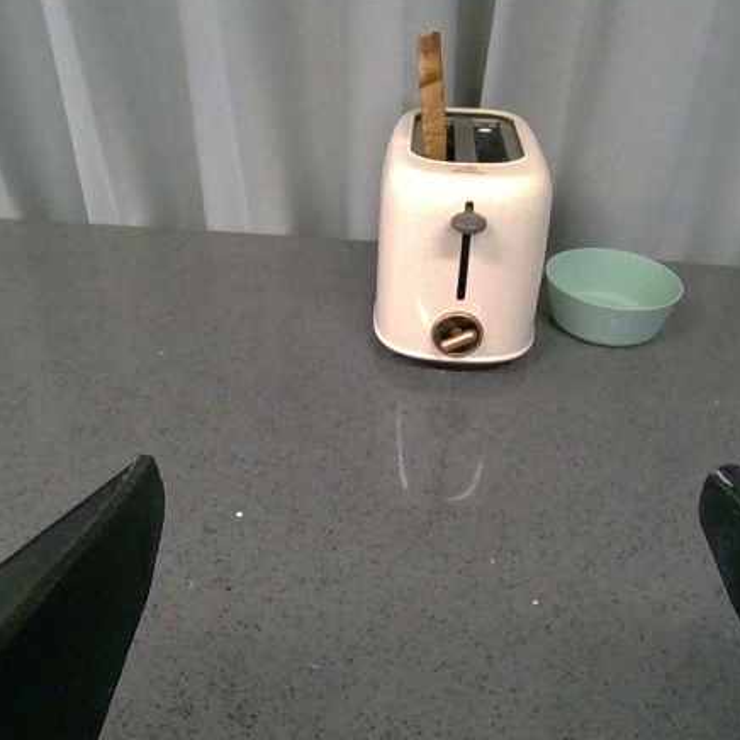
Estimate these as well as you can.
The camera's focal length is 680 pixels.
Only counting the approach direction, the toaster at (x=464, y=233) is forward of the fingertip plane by 0.369 meters.
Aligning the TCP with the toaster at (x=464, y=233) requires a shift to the right.
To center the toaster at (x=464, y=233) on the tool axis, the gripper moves 0.060 meters to the right and 0.101 meters down.
